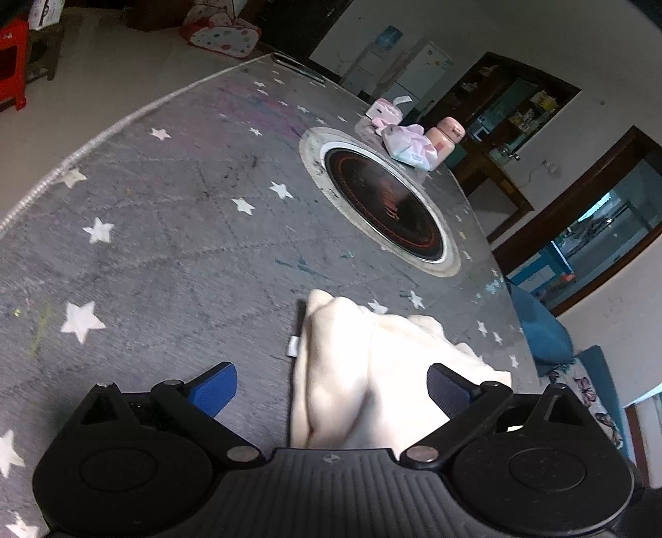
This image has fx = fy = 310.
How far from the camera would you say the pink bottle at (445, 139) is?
Approx. 658 millimetres
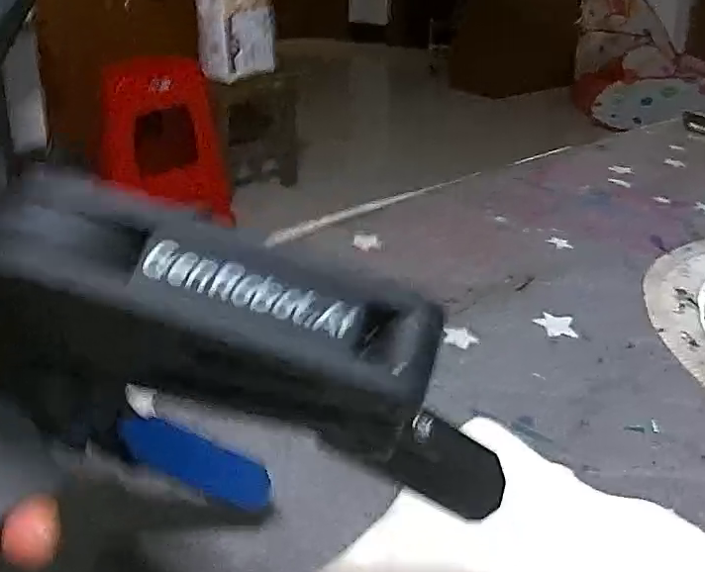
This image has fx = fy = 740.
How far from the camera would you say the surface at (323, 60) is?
Approx. 4442 millimetres
